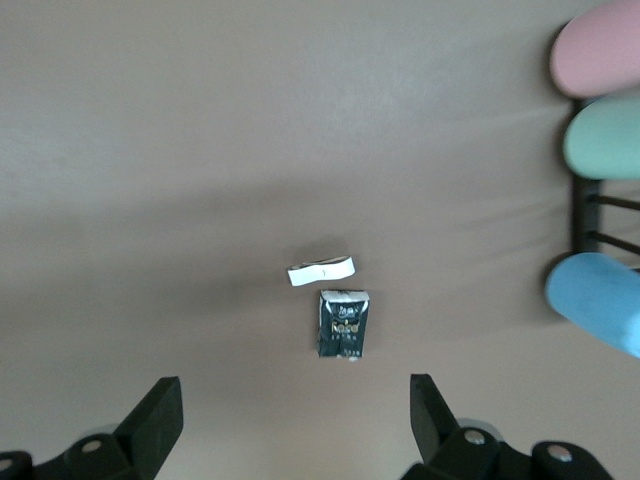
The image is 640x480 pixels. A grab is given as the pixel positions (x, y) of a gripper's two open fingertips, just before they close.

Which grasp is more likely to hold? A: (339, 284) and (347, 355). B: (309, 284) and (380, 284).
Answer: A

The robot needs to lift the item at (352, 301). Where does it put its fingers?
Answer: [[311, 320], [372, 321]]

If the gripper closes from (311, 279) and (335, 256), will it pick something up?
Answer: No

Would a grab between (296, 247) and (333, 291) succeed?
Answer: No

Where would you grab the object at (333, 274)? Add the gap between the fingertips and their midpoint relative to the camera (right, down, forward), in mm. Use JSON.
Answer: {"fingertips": [[317, 251], [324, 285]], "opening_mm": 40, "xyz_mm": [-2, 30, 428]}

